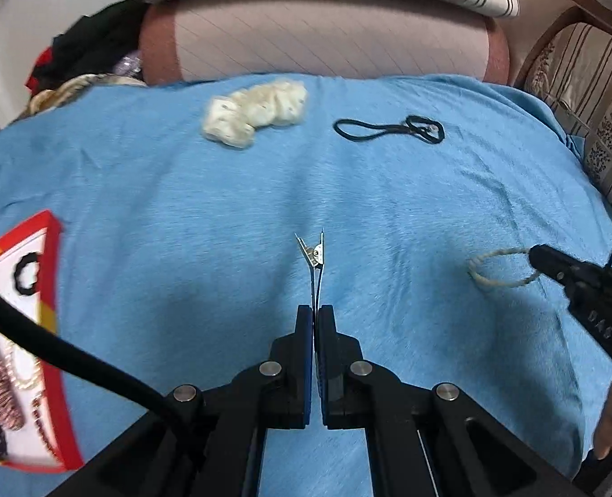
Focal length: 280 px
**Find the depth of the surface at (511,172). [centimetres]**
27.4 cm or so.

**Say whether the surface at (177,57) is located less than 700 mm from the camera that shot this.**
Yes.

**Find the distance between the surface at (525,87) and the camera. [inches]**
Depth: 16.2 in.

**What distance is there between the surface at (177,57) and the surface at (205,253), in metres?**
It comes to 0.406 m.

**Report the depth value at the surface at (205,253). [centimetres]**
The camera is 21.6 cm from the surface at (205,253).

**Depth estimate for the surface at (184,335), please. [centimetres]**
The depth is 18.1 cm.

